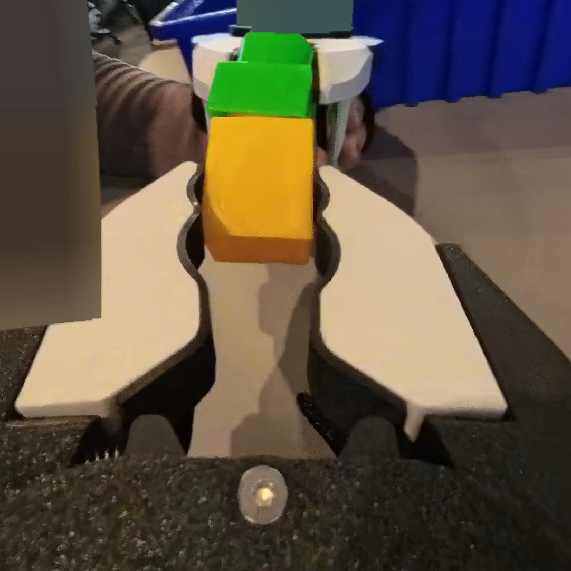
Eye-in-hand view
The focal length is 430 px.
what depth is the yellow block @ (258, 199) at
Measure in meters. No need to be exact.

about 0.12 m

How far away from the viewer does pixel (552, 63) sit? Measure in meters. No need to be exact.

about 0.31 m

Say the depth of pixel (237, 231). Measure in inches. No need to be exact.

about 5 in

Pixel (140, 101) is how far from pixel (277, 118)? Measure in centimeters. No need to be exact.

about 25 cm

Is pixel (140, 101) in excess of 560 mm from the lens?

no

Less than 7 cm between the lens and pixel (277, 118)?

no

